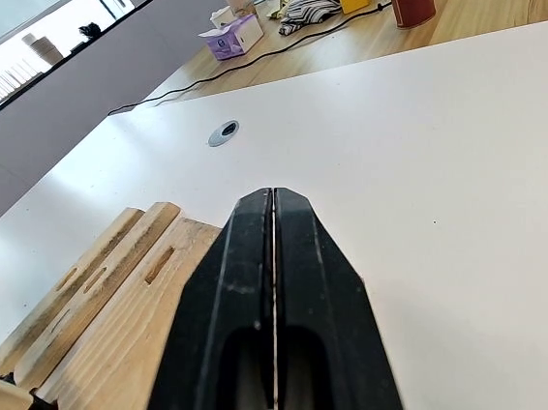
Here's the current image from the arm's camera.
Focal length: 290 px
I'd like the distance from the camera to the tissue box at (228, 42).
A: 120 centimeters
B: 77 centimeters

B

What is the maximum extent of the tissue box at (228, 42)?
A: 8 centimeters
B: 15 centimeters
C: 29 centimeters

B

